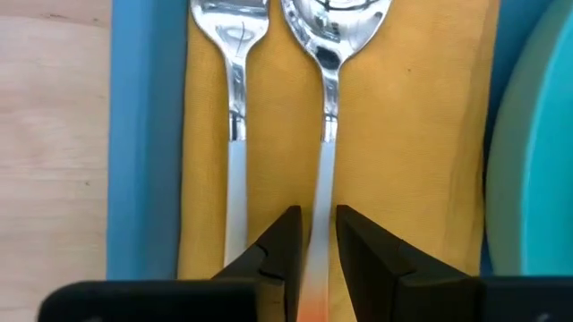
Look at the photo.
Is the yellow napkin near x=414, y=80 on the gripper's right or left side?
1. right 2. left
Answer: 1.
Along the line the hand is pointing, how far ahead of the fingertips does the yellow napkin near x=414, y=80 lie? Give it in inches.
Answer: 0.7 inches
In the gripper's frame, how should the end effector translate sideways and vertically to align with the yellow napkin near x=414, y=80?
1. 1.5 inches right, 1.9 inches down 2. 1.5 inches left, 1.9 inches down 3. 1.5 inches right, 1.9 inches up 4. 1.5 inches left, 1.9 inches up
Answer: 3.
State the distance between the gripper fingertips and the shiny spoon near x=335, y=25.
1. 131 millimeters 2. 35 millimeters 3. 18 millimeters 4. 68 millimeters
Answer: 4.
